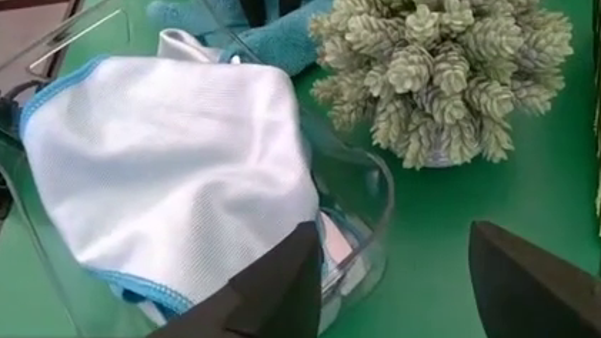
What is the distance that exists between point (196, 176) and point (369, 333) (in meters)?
0.143

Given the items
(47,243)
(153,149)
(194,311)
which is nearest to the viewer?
(194,311)

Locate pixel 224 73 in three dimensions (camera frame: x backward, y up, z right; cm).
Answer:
(-26.2, 5.3, -4.1)

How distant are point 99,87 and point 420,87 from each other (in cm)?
16.8

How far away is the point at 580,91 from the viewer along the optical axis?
0.323 meters

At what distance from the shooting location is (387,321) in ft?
0.922

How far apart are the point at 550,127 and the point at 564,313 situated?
29.4cm

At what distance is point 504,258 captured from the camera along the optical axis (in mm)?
81

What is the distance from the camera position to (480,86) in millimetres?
229

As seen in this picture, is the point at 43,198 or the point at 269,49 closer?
the point at 43,198

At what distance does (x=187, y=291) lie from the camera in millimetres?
194

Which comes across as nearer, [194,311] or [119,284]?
[194,311]

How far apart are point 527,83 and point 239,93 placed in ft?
0.509

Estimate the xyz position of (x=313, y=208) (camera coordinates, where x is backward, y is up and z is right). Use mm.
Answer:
(-238, -21, 7)

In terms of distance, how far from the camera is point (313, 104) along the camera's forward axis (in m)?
0.373

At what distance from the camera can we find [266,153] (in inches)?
9.37

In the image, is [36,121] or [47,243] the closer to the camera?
[36,121]

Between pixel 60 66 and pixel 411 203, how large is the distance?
358 millimetres

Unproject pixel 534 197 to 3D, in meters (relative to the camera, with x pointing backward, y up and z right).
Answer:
(-0.294, -0.019, 0.157)

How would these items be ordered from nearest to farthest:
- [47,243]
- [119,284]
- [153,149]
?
[119,284], [153,149], [47,243]

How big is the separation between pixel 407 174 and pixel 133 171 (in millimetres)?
181

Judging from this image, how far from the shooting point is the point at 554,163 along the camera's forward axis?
0.302 metres

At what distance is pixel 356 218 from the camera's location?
1.031 feet
